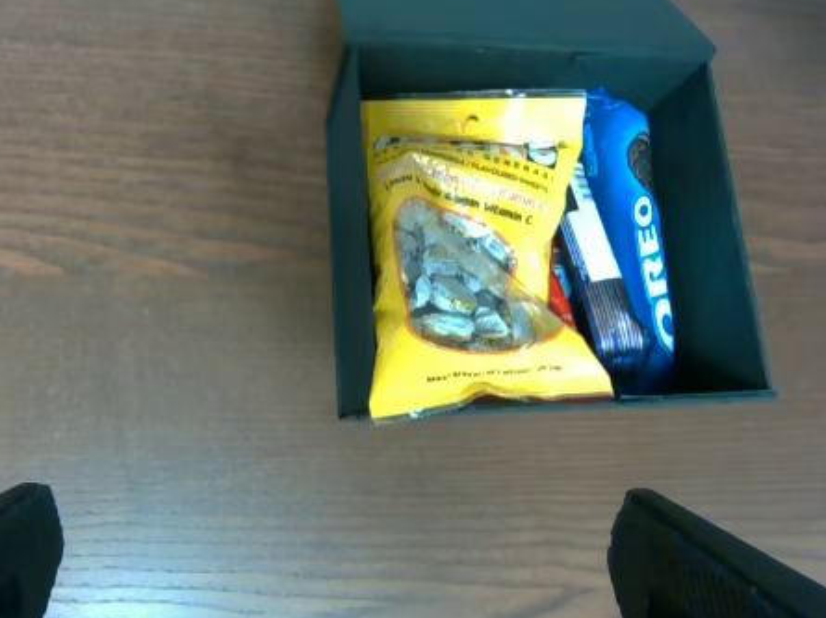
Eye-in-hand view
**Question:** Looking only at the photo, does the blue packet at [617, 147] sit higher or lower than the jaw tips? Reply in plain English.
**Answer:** In the photo, the blue packet at [617, 147] appears higher than the jaw tips.

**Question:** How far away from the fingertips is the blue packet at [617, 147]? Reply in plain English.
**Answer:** My estimate: 0.314 meters.

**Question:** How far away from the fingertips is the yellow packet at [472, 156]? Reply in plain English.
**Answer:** My estimate: 0.227 meters.

